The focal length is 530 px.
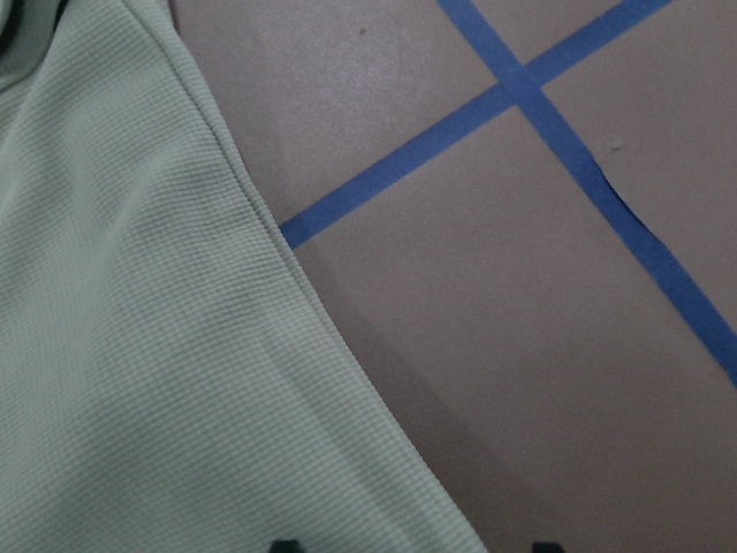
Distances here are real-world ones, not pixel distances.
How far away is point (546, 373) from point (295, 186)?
0.107 m

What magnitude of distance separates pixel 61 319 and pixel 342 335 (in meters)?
0.094

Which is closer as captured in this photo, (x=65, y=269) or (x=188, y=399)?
(x=188, y=399)

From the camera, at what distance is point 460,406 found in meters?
0.170

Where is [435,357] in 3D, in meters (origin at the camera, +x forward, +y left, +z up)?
(0.174, -0.022, -0.027)

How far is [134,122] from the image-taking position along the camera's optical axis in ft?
0.616

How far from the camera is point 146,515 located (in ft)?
0.537

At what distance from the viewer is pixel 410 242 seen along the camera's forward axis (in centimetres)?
18.3

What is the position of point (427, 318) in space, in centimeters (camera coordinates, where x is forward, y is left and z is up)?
(17.7, -1.9, -1.5)

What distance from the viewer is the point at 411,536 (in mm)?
152

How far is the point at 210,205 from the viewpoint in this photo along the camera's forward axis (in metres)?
0.178

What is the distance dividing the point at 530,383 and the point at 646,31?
0.420ft

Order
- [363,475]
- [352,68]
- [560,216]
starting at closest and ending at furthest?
[363,475]
[560,216]
[352,68]

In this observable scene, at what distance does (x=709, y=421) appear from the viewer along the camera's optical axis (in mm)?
159

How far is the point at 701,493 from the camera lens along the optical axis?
156mm

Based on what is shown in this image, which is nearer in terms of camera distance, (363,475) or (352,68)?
(363,475)

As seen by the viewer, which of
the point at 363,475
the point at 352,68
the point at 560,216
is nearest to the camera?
the point at 363,475

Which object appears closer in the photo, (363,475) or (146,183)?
(363,475)

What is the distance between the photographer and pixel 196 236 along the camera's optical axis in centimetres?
17.3

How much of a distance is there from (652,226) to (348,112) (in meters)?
0.111

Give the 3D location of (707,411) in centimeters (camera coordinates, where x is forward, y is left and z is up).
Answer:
(16.0, -10.2, -4.1)

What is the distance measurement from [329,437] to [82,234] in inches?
4.34

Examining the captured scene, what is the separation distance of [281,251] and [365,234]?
3.0 centimetres
